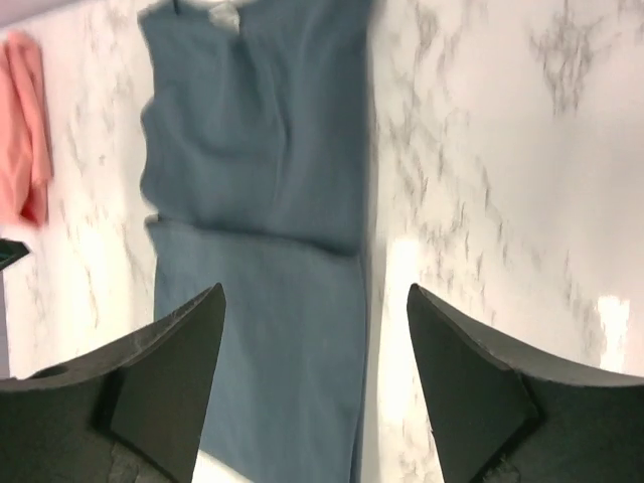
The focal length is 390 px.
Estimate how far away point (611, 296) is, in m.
0.21
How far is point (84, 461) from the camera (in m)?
0.06
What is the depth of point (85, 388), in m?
0.06
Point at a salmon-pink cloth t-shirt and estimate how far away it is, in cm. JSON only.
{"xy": [25, 160], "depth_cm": 50.5}
